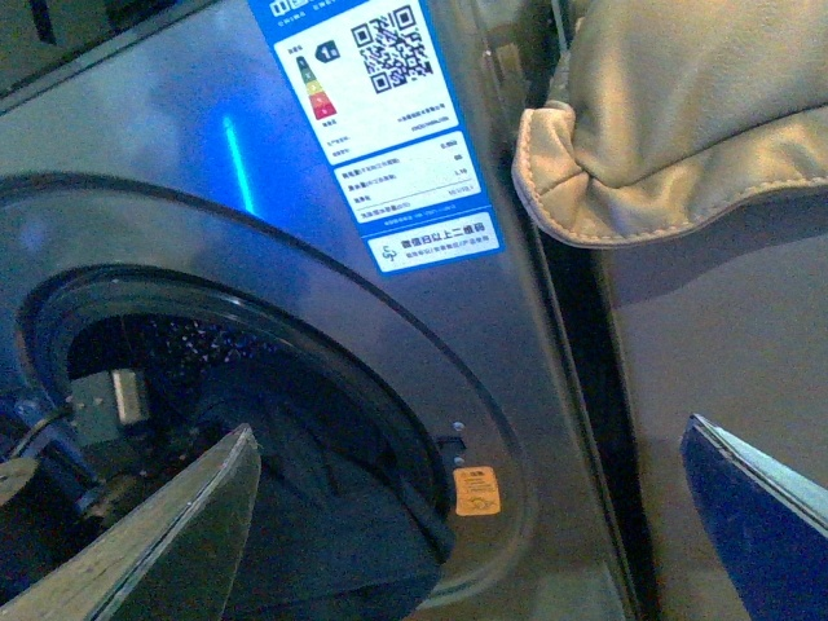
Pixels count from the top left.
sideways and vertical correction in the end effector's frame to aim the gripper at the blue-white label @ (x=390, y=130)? Move the gripper 1.9 centimeters left and 2.9 centimeters up.
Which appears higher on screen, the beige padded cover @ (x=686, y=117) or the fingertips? In the picture, the beige padded cover @ (x=686, y=117) appears higher than the fingertips.
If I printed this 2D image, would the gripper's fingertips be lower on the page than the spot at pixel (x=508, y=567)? No.
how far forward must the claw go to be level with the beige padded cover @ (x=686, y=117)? About 13.9 centimeters along the axis.
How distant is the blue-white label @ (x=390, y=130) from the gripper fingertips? The gap is 15.8 centimeters.
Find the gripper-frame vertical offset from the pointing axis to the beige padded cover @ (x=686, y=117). Move 3.7 centimeters up.
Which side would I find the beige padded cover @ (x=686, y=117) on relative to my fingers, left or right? Pretty sure it's right.
